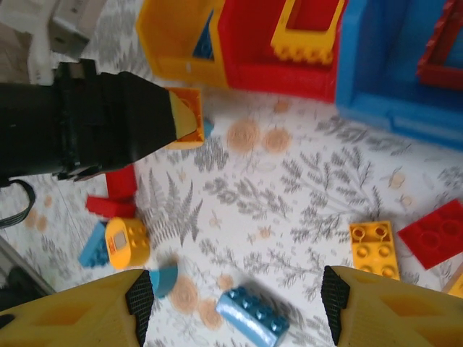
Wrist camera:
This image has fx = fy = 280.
<question>After a left-right flip of the image, is the blue brick at (254, 318) to the left or right of the red brick at (434, 235)?</question>
<answer>right</answer>
<question>Always grabbing the rightmost remaining item in view, which of the blue brick at (254, 318) or the small orange brick at (374, 250) gets picked second?</question>
<answer>the blue brick</answer>
<question>Cropping away the half of the image with the red brick at (434, 235), which half would be kept, left or right?</question>
<answer>left</answer>
<question>Sliding the small orange brick at (374, 250) straight sideways out of the frame, which way is the longer trip, left or right?</question>
<answer>left</answer>
